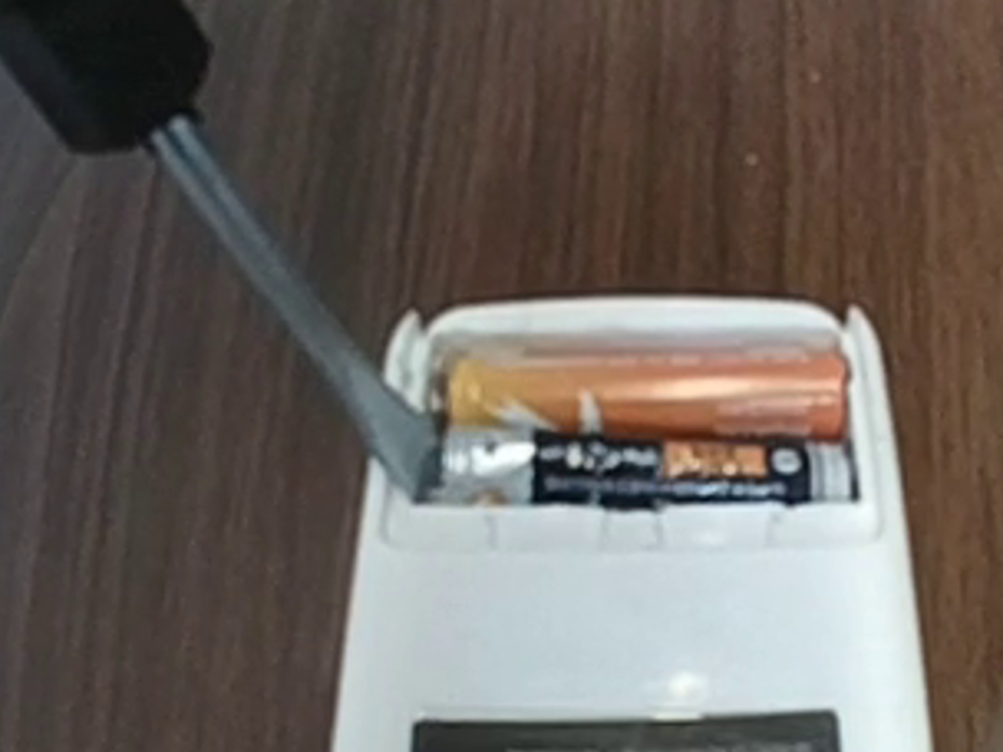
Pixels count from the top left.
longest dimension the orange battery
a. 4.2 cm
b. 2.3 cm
a
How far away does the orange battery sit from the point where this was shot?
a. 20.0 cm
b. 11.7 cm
b
